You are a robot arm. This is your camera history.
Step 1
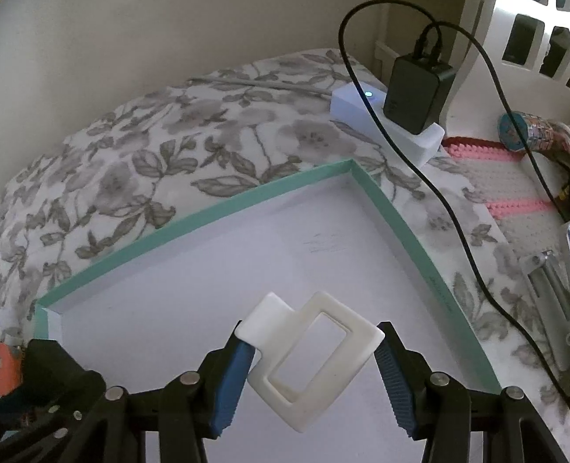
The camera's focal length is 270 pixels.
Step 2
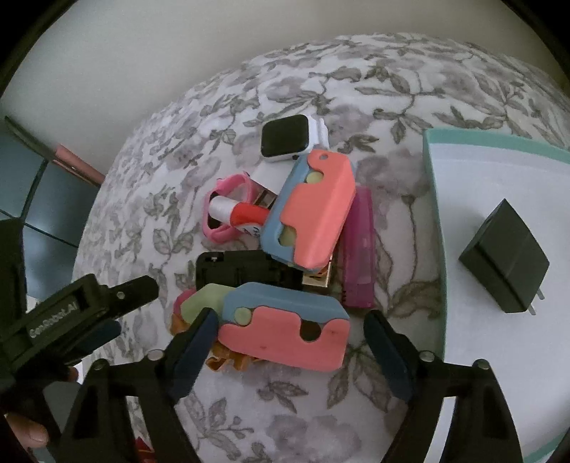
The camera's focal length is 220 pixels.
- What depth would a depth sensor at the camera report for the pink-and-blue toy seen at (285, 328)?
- It's 10.6 cm away.
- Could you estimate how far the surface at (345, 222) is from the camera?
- Approximately 13.4 cm.
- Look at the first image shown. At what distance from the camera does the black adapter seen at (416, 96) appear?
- Roughly 17.5 cm.
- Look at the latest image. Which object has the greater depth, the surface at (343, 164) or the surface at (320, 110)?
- The surface at (320, 110), by depth.
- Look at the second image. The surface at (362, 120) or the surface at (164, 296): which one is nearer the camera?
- The surface at (362, 120), it seems.
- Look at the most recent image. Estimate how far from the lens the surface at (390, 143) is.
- The depth is 14.5 cm.
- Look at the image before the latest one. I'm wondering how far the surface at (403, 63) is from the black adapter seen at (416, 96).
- Approximately 2.9 cm.
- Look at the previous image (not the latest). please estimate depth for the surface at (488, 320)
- About 14.3 cm from the camera.
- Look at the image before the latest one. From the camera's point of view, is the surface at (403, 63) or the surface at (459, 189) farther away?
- The surface at (459, 189) lies farther out.
